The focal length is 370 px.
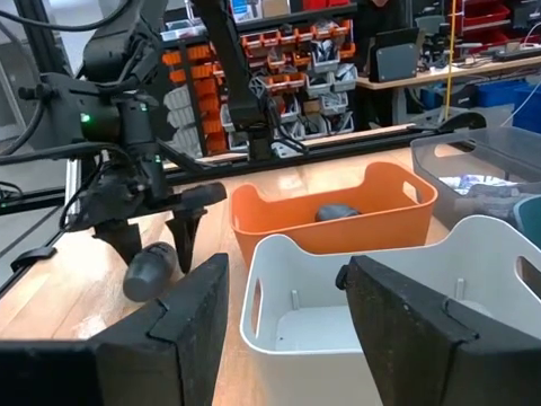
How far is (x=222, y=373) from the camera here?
31.0 cm

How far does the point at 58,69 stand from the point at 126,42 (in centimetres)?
46.7

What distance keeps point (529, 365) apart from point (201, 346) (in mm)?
52

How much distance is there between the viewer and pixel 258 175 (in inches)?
32.75

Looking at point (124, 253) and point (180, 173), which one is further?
point (180, 173)

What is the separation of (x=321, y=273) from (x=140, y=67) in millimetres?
296

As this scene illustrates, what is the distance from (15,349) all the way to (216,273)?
56mm

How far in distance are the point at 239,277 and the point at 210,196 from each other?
108 millimetres

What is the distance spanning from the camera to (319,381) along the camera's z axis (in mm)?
231

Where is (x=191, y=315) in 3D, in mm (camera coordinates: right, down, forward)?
(-15, 20, 64)

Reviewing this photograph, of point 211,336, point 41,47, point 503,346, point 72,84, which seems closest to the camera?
point 503,346

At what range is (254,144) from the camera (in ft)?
2.604

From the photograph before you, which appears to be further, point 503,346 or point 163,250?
point 163,250

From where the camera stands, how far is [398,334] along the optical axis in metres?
0.075

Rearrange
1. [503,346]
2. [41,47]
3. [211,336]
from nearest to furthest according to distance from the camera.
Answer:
[503,346] < [211,336] < [41,47]

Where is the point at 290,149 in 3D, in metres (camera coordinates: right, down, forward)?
(0.047, -0.133, 0.896)

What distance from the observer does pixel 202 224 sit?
607mm

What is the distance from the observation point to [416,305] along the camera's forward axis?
7.1 cm

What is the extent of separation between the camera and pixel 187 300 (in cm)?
7.0

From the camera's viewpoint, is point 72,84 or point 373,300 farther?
point 72,84

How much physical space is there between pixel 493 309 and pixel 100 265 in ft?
1.618

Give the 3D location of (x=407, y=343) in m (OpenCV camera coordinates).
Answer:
(0.027, 0.028, 0.072)

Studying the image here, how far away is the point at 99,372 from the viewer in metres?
0.032
